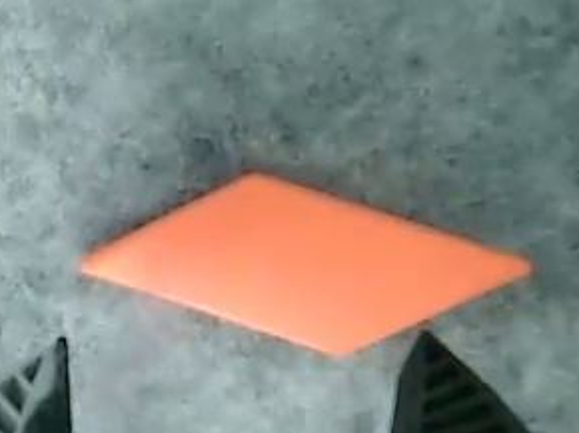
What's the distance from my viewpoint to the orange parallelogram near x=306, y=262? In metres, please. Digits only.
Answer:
0.155
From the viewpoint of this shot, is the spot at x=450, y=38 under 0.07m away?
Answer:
Nope
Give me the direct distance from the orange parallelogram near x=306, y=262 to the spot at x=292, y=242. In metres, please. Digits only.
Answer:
0.004
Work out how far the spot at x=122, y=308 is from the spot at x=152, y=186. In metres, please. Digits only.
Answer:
0.023
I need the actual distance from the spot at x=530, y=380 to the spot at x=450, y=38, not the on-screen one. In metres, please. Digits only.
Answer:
0.062
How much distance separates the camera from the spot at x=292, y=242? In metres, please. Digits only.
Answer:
0.154
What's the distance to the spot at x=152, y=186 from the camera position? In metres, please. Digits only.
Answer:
0.157
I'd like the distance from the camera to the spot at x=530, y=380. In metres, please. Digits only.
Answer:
0.168
